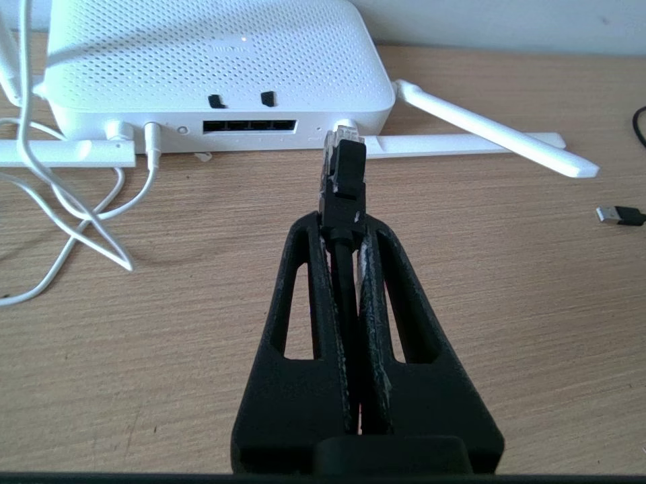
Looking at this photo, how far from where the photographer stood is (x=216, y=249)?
22.8 cm

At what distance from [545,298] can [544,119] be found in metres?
0.157

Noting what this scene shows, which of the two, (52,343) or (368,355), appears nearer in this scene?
(368,355)

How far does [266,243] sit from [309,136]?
0.077 meters

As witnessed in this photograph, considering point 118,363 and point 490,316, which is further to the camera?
point 490,316

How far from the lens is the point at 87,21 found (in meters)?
0.235

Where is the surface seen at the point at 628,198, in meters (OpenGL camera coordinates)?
(0.211, 0.030, -0.312)

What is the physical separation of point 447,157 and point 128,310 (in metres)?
0.216

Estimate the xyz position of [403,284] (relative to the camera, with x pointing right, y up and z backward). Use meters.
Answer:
(0.018, -0.010, -0.099)

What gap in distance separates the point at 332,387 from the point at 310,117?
0.670ft

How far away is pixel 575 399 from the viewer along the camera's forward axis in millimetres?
222

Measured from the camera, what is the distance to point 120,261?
206mm

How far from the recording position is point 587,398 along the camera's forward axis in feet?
0.735

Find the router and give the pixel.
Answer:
(214, 64)

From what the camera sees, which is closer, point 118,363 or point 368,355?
point 368,355

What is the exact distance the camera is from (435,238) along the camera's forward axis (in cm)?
25.6

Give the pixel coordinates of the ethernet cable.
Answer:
[342, 171]

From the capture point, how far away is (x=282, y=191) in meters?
0.258

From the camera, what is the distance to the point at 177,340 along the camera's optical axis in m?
0.198
